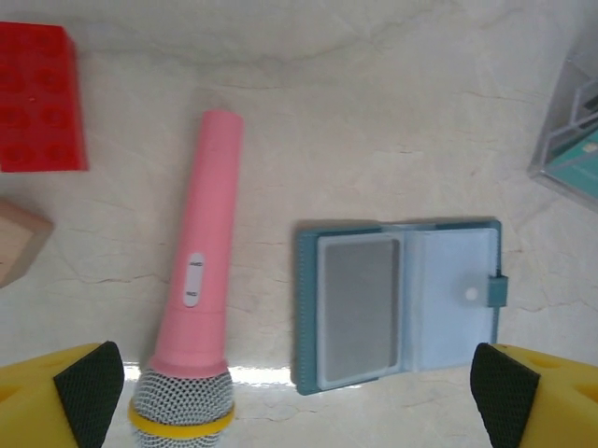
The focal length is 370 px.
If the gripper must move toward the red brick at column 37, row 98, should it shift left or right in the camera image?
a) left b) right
a
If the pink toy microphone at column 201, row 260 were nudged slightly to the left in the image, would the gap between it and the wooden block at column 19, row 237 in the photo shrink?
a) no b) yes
b
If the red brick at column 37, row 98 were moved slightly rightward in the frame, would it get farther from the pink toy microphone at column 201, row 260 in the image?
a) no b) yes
a
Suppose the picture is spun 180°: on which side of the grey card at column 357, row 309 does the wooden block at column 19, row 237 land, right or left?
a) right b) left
a
